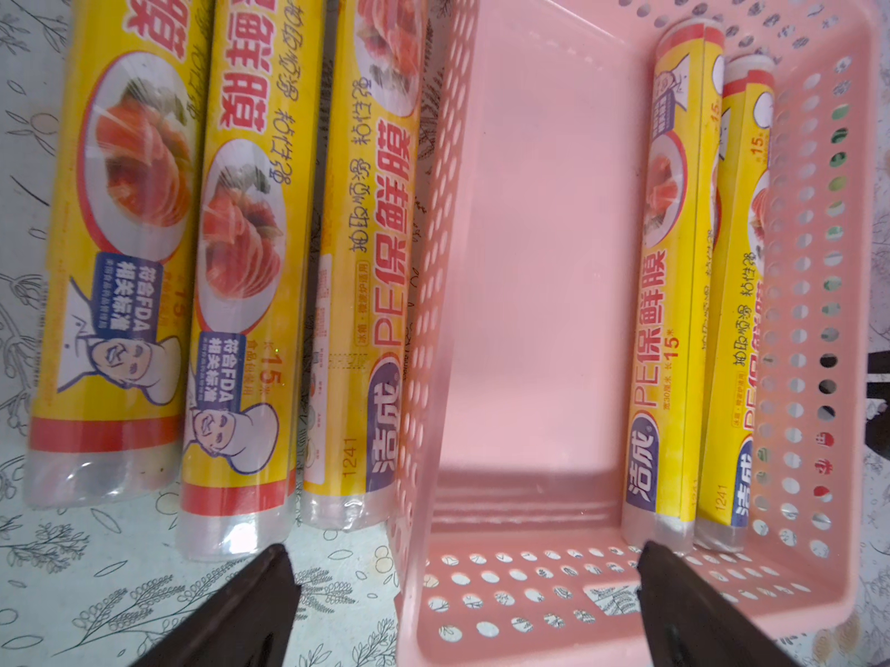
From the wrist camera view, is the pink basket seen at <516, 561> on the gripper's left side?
no
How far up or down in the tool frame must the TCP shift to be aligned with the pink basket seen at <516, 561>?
0.084 m down
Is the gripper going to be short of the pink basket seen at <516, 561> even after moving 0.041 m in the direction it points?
yes
